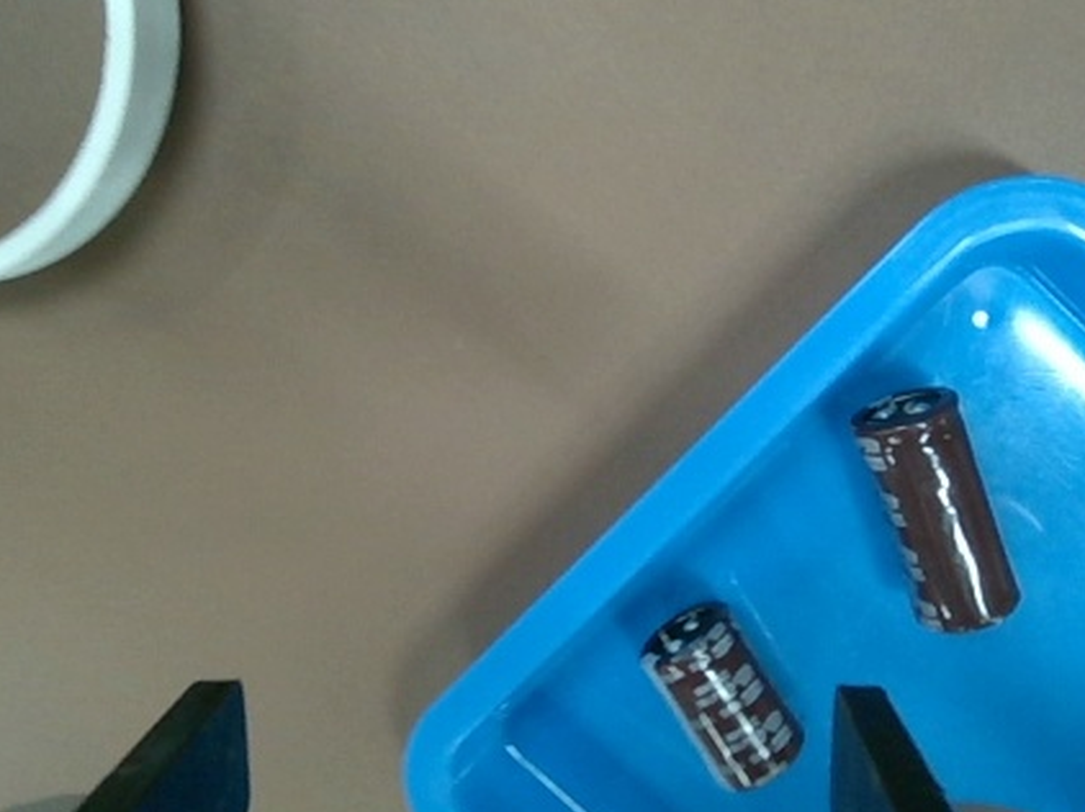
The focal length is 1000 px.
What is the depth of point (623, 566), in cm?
27.2
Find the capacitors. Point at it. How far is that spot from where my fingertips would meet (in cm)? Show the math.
Where the fingertips would meet: pixel (539, 739), depth ~ 16.4 cm
Capacitors: pixel (728, 695), depth ~ 27.7 cm
Forward = object depth - fingertip depth = 27.7 - 16.4 = 11.3 cm
Right of the fingertips ~ 4.6 cm
Down from the fingertips ~ 3.0 cm
Straight-line distance = sqrt(forward**2 + right**2 + down**2) = sqrt(11.3**2 + 4.6**2 + 3.0**2) = 12.6 cm
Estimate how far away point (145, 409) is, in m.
0.315
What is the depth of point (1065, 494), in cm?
28.3
